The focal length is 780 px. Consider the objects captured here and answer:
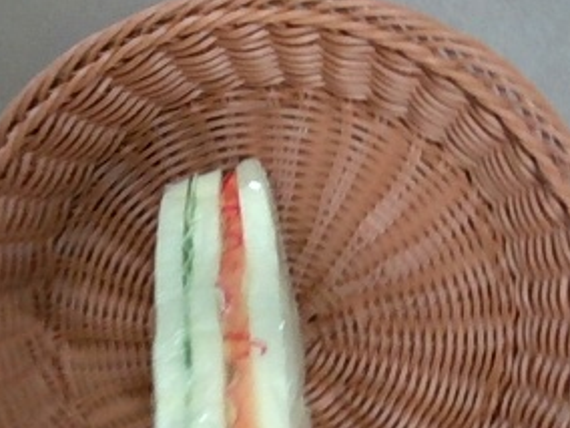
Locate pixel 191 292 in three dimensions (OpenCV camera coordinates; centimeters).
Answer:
(-3.6, 3.0, 29.6)

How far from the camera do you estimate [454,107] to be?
0.313 m

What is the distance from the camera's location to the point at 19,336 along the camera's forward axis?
1.169 feet

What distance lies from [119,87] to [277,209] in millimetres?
82

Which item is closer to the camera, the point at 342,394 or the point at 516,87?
the point at 516,87

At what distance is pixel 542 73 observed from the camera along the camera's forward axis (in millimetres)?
348

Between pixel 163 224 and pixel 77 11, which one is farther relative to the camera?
pixel 77 11

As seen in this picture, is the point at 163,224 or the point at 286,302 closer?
the point at 286,302

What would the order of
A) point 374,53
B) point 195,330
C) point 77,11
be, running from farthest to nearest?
point 77,11, point 374,53, point 195,330

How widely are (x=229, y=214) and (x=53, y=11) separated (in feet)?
0.433

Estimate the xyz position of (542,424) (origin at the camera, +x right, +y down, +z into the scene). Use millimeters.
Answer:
(113, 92, 338)

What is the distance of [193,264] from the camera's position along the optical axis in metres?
0.302

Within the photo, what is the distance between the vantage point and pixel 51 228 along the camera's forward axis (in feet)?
1.166

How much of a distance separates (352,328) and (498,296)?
68 millimetres

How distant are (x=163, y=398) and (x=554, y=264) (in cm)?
16.8

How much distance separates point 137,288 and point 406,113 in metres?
0.144

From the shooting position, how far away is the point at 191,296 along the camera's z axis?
11.60 inches

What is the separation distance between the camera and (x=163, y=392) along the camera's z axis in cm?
27.7

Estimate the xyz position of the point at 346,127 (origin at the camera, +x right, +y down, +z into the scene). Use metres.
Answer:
(0.026, -0.037, 0.342)

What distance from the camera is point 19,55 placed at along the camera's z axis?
36.0 cm

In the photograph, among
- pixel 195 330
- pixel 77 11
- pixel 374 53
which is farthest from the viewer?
pixel 77 11

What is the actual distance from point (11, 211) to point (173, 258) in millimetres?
80

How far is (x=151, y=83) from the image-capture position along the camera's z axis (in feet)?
1.060
